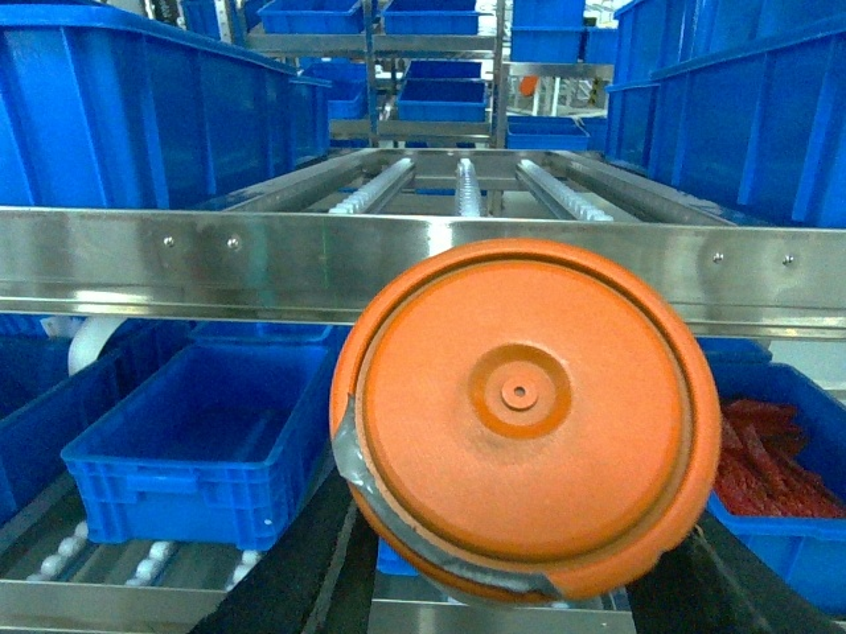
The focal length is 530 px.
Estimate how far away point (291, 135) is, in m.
0.84
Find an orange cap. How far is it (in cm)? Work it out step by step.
Pixel: (533, 392)
Opposite edges: (347, 342), (715, 473)
Apparent size = sqrt((715 - 347)^2 + (473 - 342)^2) = 391 px
Actual size: about 5.0 cm
Depth = focal length * actual size / apparent size = 530 * 5.0 / 391 = 6.8 cm
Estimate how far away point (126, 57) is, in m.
0.43
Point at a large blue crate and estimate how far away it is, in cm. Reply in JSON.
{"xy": [163, 118], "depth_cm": 48.2}
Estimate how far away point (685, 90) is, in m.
0.69
